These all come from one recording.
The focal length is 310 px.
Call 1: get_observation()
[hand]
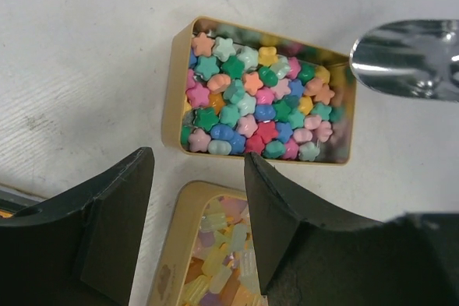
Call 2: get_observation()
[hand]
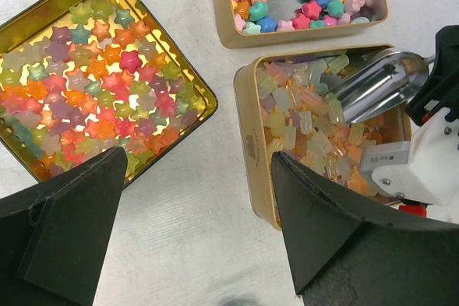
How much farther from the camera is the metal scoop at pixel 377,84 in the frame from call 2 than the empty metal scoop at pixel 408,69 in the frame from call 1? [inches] 3.1
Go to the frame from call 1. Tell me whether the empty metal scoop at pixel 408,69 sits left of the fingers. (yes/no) no
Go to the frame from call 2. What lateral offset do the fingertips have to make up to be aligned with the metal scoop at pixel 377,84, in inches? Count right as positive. 7.0
